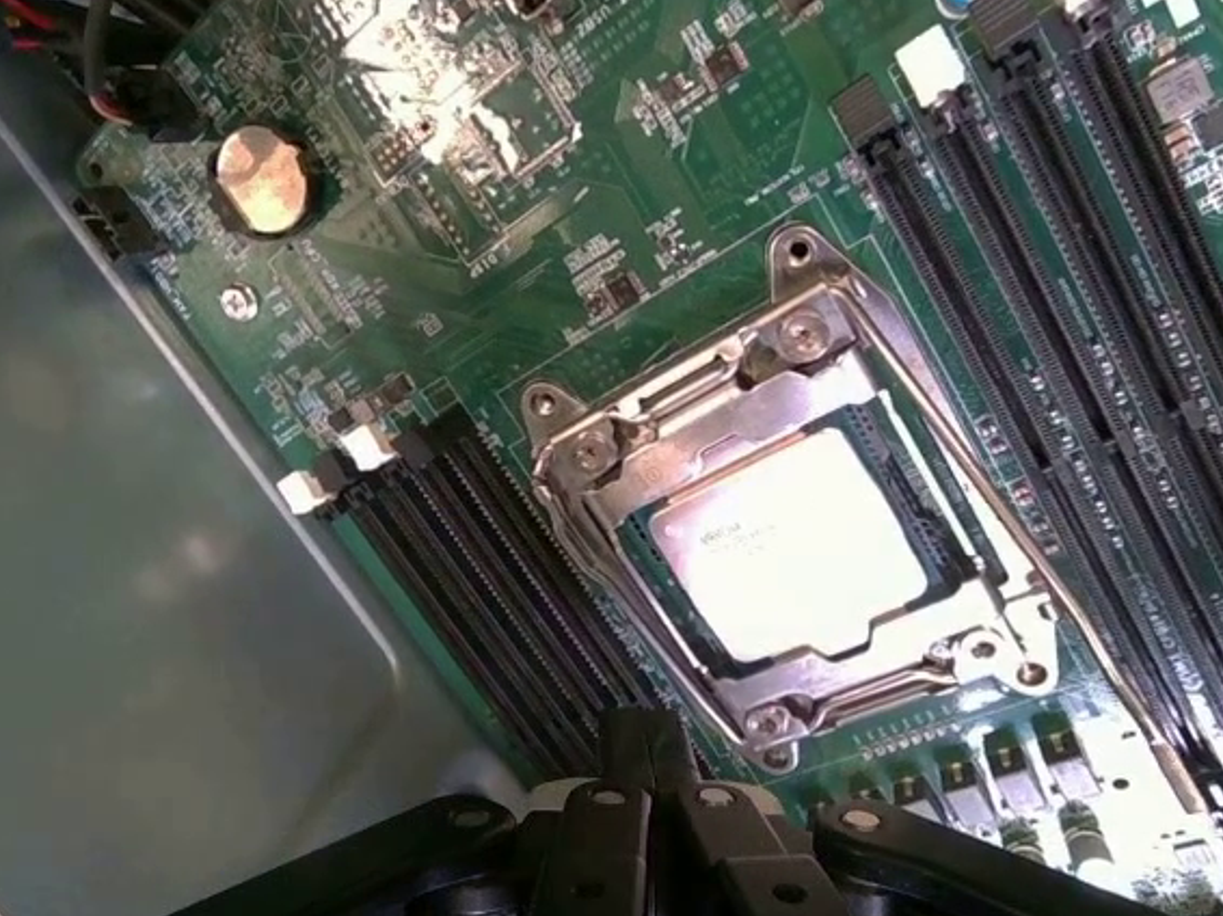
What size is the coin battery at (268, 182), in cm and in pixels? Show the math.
Physical size ~ 2.1 cm
Endpoints: (233, 131), (298, 225)
Size in pixels = sqrt((298 - 233)**2 + (225 - 131)**2) = 114 px
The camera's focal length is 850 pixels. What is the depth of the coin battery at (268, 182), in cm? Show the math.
Distance = focal length * physical size / size in pixels = 850 * 2.1 / 114 = 15.7 cm
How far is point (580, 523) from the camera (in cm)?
17.5
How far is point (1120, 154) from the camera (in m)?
0.126
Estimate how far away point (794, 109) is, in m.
0.138
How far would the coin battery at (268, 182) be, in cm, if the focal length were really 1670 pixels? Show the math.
Distance = focal length * physical size / size in pixels = 1670 * 2.1 / 114 = 30.8 cm
